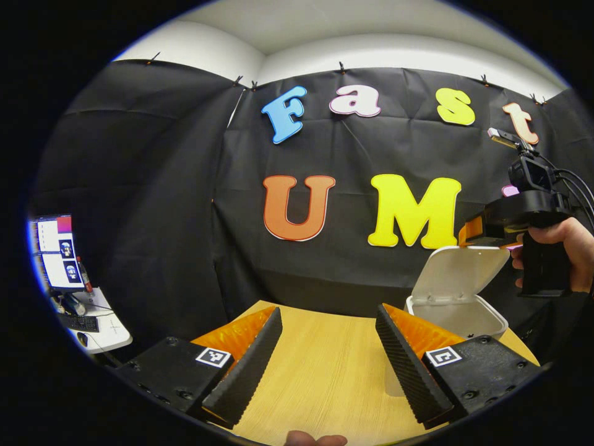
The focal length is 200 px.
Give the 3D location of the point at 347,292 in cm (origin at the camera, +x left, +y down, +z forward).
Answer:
(-16.9, 27.9, 63.0)

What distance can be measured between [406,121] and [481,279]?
26.64 inches

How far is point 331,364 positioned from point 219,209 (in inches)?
28.37

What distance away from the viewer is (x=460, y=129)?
1.574 feet

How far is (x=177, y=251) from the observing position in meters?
0.603

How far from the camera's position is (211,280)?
72.3cm

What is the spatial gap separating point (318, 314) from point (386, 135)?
2.616 feet

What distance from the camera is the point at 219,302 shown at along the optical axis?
74.2cm

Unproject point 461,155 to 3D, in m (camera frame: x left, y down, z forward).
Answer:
(-0.578, -0.289, 0.483)

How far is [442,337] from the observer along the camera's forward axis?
7.0 centimetres

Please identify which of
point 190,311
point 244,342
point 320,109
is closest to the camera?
point 244,342

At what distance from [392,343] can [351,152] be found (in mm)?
692

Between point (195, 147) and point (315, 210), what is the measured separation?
22.04 inches

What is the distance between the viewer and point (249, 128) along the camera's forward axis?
31.27 inches

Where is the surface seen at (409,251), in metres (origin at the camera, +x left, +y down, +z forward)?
(-0.359, 0.105, 0.551)

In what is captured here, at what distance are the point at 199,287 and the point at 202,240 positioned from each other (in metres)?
0.206

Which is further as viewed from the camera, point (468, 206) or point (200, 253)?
point (200, 253)

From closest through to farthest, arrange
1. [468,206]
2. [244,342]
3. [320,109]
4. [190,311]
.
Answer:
[244,342] → [468,206] → [190,311] → [320,109]

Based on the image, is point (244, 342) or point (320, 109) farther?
point (320, 109)

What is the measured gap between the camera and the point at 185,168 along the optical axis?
627mm

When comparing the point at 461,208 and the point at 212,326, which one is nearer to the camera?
the point at 461,208

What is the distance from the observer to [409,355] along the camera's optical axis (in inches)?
2.47

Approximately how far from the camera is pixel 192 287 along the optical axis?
643 mm
